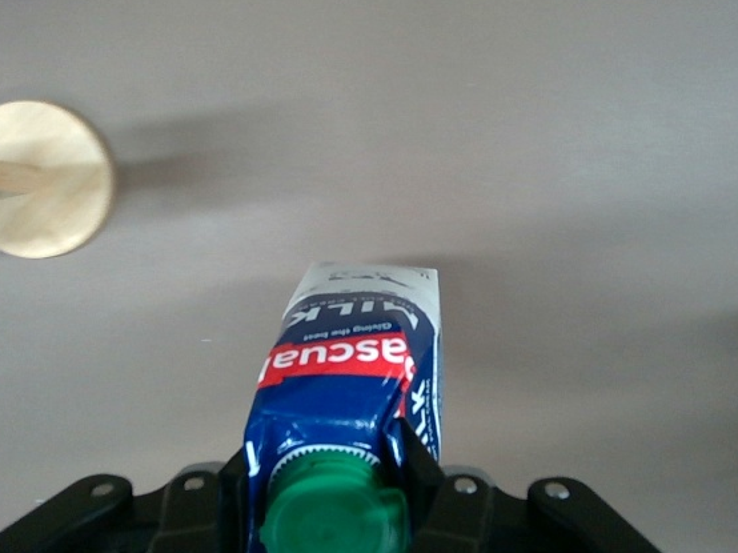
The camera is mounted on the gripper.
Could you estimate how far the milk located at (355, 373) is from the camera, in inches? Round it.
Around 6 in.
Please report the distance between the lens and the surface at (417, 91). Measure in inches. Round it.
Close to 16 in.
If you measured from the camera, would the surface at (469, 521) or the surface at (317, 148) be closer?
It looks like the surface at (469, 521) is nearer.
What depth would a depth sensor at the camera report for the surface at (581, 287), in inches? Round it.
16 in.
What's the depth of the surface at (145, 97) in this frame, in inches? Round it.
16 in or so.
